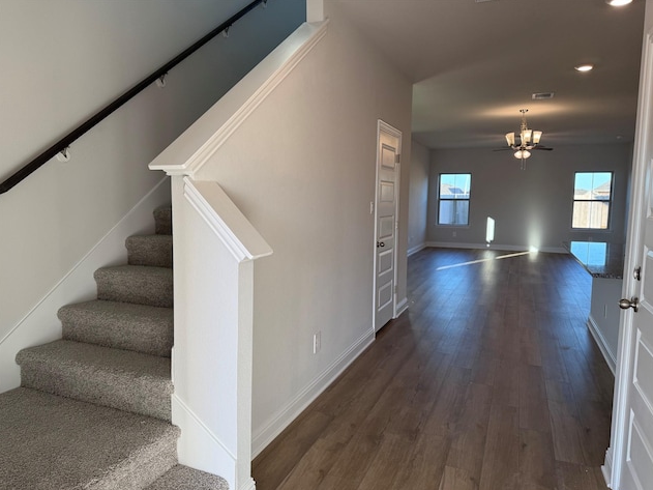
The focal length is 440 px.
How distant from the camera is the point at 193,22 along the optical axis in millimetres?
3263

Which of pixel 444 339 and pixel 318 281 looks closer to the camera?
pixel 318 281

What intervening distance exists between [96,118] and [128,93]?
0.30 meters

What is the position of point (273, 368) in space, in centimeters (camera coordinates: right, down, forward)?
(-28, 66, 234)

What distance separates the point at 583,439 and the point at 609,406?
21.2 inches

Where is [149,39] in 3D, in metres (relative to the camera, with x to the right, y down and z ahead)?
(-1.16, -1.35, 2.86)

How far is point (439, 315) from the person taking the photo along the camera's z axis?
4862 mm

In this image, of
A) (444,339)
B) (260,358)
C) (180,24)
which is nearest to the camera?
(260,358)

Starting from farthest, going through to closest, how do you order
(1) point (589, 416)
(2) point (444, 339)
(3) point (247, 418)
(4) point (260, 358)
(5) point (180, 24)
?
(2) point (444, 339), (5) point (180, 24), (1) point (589, 416), (4) point (260, 358), (3) point (247, 418)

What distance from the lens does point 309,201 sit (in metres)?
2.68

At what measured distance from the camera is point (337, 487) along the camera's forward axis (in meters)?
1.97

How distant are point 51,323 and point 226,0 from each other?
9.46 feet

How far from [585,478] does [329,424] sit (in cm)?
129

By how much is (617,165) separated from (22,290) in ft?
38.3

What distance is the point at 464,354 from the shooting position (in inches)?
143

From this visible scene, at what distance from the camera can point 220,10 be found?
3596 mm

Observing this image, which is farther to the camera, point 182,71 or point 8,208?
point 182,71

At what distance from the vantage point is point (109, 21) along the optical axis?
8.34ft

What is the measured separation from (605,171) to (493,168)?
2485 millimetres

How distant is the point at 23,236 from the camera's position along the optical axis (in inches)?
83.2

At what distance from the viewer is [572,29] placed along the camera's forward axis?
10.7 feet

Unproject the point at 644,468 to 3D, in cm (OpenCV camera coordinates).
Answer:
(118, 83, 162)

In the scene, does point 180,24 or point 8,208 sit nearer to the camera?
point 8,208
